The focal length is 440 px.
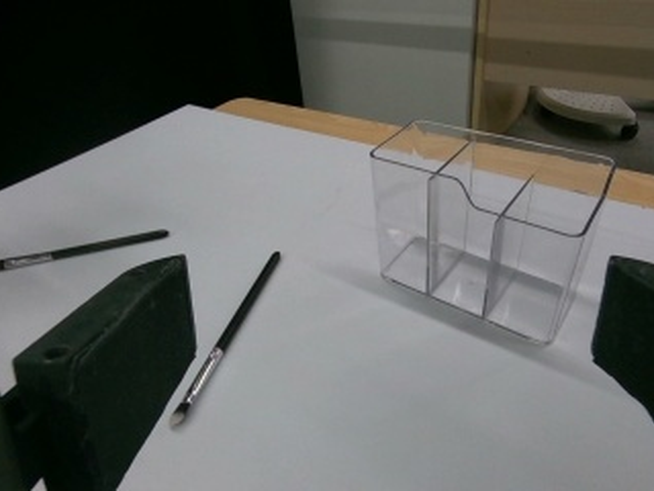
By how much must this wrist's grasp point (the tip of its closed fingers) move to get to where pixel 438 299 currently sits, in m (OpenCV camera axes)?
(0.062, 0.029, 0.193)

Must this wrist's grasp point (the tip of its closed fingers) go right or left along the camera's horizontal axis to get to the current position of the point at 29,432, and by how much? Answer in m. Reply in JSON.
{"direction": "left", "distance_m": 0.053}

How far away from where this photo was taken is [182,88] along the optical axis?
136.1 cm

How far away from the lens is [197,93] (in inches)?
55.44

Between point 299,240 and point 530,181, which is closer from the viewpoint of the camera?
point 530,181

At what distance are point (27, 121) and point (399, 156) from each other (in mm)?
1075

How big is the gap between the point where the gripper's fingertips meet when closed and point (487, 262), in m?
0.163

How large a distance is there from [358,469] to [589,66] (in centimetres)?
138.2

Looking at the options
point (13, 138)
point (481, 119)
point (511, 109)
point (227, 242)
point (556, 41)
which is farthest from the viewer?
point (511, 109)

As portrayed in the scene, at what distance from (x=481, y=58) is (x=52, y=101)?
1.202 meters

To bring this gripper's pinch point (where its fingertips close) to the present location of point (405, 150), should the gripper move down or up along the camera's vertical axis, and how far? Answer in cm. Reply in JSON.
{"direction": "up", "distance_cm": 7.2}

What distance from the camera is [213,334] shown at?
0.309 metres

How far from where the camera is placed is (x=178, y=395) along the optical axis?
0.272 m

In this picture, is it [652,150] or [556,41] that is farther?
[652,150]

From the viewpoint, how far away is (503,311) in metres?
0.269

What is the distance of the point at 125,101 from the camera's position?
4.019 feet

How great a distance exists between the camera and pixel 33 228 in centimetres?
44.7

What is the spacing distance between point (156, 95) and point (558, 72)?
1181 mm

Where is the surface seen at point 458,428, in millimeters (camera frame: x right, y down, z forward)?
(70, 97, 231)

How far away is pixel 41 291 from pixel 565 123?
1.921 metres

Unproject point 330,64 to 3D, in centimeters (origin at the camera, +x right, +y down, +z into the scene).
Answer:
(1.5, -68.5, 167.8)

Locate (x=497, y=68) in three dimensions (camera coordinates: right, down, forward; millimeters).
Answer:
(546, -564, 1380)

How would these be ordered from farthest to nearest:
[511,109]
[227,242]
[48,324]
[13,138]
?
[511,109]
[13,138]
[227,242]
[48,324]

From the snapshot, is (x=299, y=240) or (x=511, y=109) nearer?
(x=299, y=240)

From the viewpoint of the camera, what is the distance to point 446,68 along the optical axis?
144.6 cm

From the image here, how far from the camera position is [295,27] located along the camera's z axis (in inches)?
65.76

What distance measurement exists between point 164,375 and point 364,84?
169.3 centimetres
